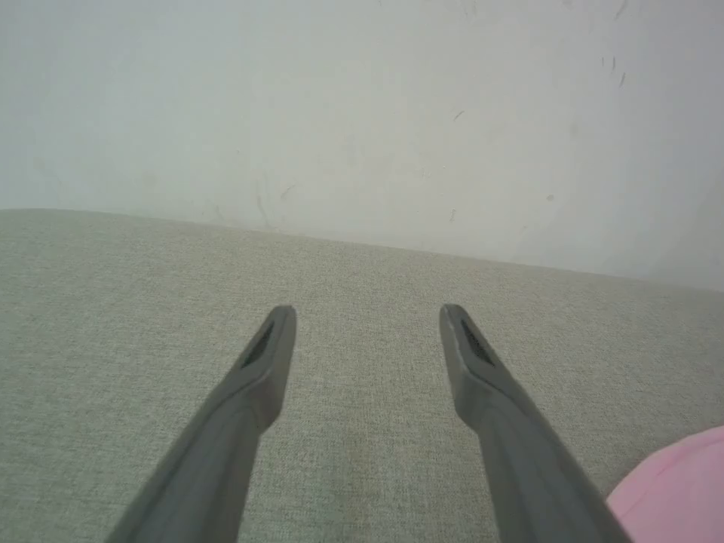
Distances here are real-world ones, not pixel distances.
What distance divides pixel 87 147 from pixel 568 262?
68.2 centimetres

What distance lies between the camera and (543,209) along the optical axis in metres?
0.505

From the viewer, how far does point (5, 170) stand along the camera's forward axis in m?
0.497

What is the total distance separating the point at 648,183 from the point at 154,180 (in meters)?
0.665

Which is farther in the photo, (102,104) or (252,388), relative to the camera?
(102,104)

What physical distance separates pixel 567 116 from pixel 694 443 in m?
0.375

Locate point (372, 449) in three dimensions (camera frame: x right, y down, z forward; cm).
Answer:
(0.5, 8.7, 18.3)

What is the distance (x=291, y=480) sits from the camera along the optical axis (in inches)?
6.63

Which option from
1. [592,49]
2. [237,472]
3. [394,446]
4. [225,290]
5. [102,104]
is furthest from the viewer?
[102,104]

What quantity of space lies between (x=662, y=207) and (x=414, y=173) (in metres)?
0.358

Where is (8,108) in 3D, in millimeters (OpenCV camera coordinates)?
(-436, -200, 451)

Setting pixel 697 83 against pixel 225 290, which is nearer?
pixel 225 290

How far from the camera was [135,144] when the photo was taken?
47.4 centimetres

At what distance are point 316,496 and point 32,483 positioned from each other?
0.118 metres

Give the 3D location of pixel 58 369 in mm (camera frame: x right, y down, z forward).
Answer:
(-165, 53, 205)

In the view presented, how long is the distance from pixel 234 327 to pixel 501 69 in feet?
1.282

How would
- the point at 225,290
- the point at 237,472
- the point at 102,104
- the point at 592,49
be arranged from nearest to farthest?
1. the point at 237,472
2. the point at 225,290
3. the point at 592,49
4. the point at 102,104

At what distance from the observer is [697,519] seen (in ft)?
0.524

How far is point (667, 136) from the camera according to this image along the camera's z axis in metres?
0.439

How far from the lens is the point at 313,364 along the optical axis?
0.225 metres

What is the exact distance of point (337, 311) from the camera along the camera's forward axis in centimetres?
27.4

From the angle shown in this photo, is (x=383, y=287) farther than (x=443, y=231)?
No

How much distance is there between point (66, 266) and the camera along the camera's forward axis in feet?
0.947
